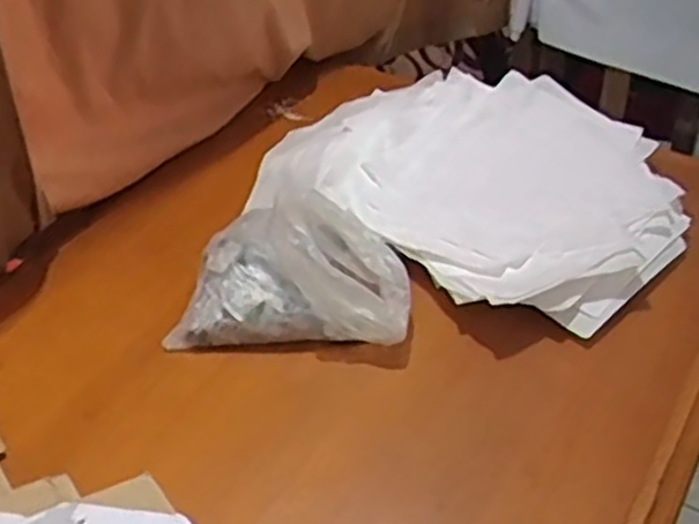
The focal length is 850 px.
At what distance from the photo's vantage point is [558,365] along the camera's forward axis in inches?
35.07

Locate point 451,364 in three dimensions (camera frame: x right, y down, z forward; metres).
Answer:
(0.107, 0.108, 0.891)

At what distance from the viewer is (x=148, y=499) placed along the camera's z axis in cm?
78.1

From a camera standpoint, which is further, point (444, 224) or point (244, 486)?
point (444, 224)

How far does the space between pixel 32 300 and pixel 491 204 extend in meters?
0.541

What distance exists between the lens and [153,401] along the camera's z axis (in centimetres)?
87.5

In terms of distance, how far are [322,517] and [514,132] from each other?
1.918 ft

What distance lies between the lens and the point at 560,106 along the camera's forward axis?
116.6 cm

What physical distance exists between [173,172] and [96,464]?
0.463 m

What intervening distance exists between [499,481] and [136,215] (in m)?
0.573

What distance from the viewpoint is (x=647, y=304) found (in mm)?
953

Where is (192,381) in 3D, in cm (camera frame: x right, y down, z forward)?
(-16.4, 12.5, 89.3)

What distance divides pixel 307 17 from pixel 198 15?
22.8cm

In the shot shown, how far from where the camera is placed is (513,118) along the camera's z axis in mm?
1143

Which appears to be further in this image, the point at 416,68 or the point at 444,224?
the point at 416,68

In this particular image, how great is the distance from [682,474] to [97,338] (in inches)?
24.03

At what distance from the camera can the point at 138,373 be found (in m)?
0.900

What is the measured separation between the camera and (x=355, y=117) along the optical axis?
46.21 inches

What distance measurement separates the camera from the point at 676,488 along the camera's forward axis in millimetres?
759

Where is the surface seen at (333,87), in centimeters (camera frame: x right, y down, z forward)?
(-2.5, -27.3, 132.5)

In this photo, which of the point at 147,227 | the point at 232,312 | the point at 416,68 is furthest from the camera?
the point at 416,68

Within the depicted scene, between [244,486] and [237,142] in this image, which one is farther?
[237,142]

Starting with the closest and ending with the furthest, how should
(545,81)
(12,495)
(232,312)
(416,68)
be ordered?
(12,495), (232,312), (545,81), (416,68)
